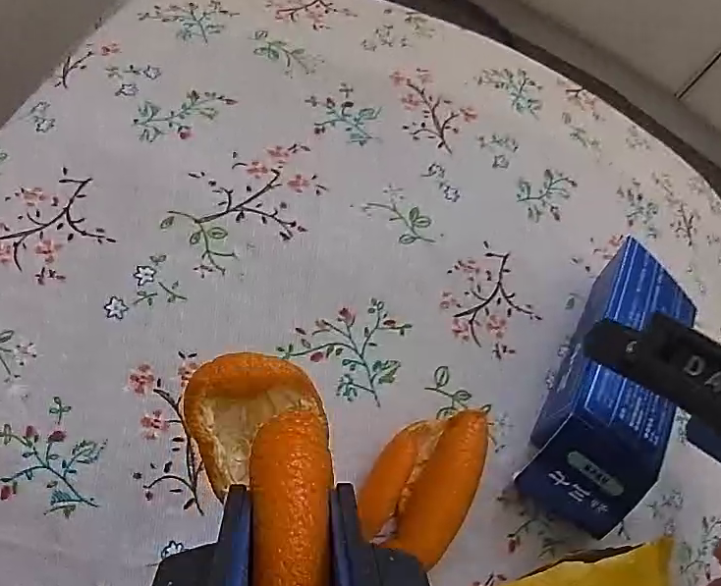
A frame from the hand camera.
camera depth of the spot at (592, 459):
22.7 centimeters
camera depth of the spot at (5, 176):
23.2 centimeters
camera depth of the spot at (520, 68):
38.1 centimeters
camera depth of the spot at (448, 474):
21.6 centimeters
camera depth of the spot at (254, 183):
27.2 centimeters
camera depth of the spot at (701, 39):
80.3 centimeters
